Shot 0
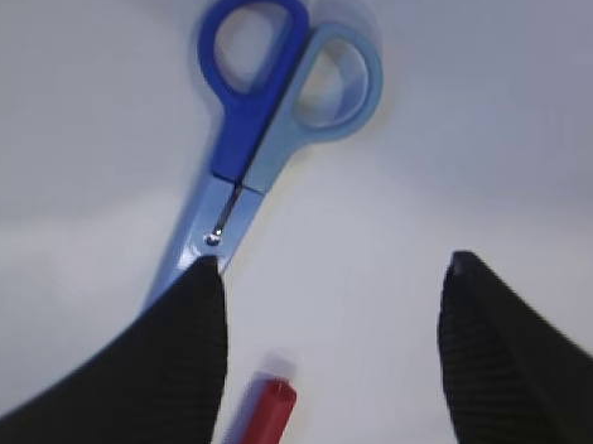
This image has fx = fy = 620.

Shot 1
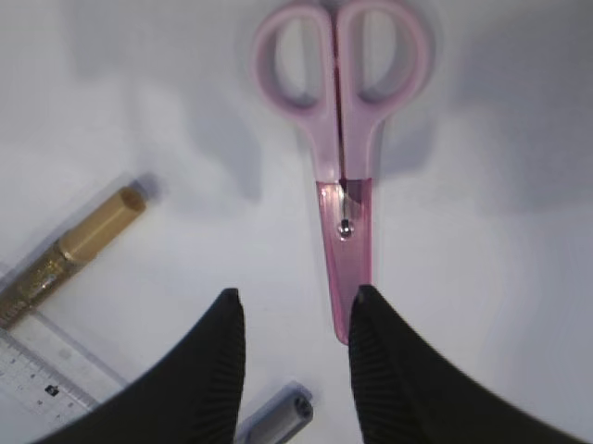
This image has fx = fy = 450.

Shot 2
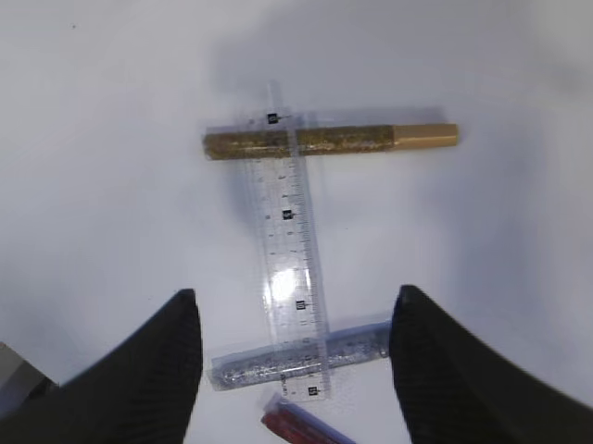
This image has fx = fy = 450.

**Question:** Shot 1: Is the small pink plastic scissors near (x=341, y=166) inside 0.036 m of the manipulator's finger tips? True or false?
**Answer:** False.

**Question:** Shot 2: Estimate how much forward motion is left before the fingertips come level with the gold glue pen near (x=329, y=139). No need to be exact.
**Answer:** Approximately 0.12 m.

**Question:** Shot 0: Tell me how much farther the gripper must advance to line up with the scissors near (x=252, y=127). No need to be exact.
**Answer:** Approximately 0.06 m.

